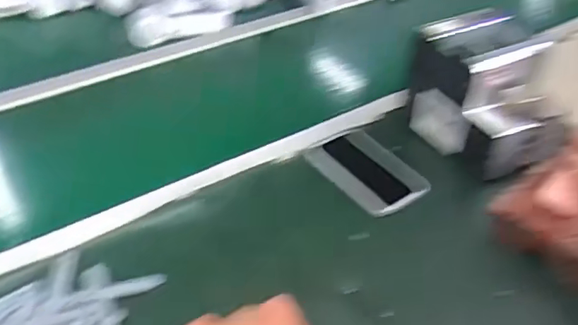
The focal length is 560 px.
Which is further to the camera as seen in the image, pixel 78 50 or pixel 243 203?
pixel 78 50

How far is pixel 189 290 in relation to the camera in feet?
1.880

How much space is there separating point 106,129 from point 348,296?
669 millimetres

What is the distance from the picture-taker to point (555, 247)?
1.946 ft

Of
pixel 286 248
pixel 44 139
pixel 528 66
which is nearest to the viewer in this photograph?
pixel 286 248

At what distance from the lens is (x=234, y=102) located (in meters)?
1.205

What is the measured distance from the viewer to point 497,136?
2.217 ft

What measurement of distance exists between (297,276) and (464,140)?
0.297 meters

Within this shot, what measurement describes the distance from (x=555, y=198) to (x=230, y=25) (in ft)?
2.277

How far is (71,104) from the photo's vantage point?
1.013 metres

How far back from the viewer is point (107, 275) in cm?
59.3

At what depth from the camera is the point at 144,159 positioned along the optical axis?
44.68 inches

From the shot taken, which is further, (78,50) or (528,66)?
(78,50)

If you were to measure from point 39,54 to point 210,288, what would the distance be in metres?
0.807

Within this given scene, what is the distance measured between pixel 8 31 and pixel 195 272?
78.4 cm

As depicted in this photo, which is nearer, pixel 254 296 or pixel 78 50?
pixel 254 296

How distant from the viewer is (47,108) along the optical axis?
0.991 meters

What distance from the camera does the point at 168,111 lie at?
114.0 centimetres

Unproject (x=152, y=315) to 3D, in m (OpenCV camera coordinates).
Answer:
(-0.134, 0.150, 0.551)

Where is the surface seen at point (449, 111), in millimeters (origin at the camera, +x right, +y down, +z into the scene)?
(211, -67, 739)

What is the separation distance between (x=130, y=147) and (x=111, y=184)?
8.1 cm

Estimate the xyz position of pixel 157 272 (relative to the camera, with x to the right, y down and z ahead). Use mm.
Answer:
(-139, 117, 597)

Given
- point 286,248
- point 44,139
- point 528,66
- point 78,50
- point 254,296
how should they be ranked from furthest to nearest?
point 78,50 → point 44,139 → point 528,66 → point 286,248 → point 254,296
